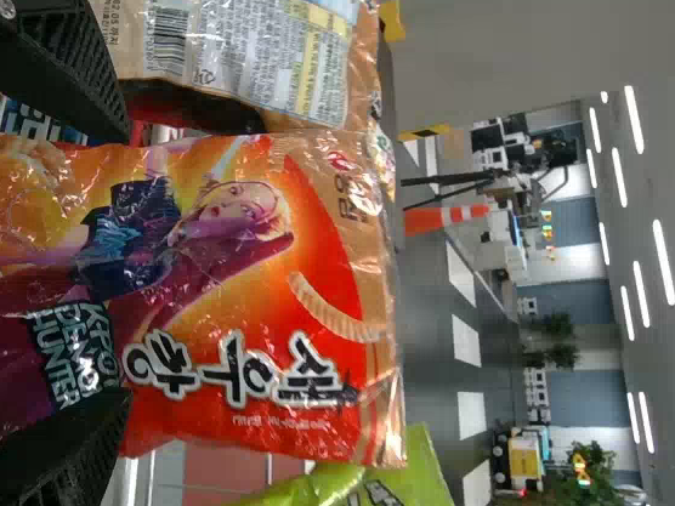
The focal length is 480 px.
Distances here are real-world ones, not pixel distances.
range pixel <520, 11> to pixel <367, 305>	175.6 cm
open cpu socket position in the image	not in view
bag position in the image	<234, 327>
